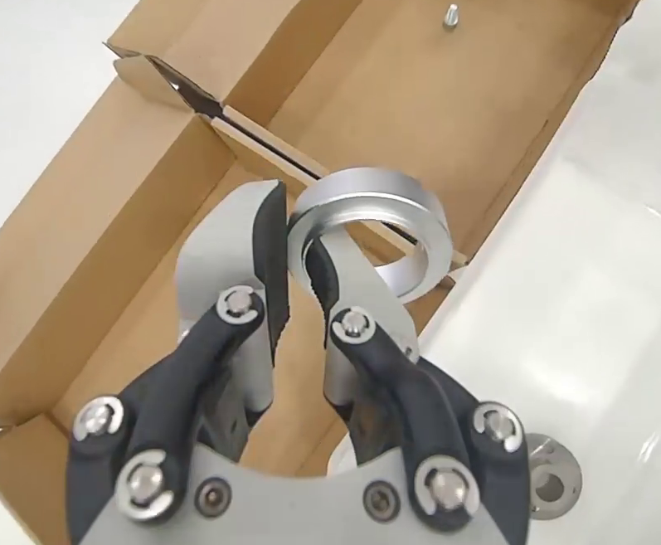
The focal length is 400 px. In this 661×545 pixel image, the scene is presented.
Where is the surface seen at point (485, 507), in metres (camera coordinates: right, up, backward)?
(0.025, -0.038, -0.069)

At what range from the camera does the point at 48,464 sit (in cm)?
30.7

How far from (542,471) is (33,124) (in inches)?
61.11

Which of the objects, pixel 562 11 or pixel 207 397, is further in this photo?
pixel 562 11

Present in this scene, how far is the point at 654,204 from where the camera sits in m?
0.31

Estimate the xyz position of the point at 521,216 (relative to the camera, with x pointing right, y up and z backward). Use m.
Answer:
(0.149, 0.044, -0.318)

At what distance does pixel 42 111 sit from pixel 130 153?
1.23 meters

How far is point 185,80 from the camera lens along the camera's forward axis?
28.1 centimetres

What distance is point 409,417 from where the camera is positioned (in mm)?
73

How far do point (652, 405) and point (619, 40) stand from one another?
297 millimetres

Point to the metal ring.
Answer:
[421,256]

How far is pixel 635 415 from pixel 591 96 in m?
0.25

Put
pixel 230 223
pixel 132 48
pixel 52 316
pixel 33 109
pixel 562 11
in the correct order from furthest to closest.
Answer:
pixel 33 109 > pixel 132 48 > pixel 562 11 > pixel 52 316 > pixel 230 223

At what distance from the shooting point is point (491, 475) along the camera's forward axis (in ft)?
0.24

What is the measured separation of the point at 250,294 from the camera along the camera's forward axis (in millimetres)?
84

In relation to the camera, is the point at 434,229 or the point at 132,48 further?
the point at 132,48

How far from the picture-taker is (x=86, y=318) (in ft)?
1.06

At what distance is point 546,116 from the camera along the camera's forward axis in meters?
0.32
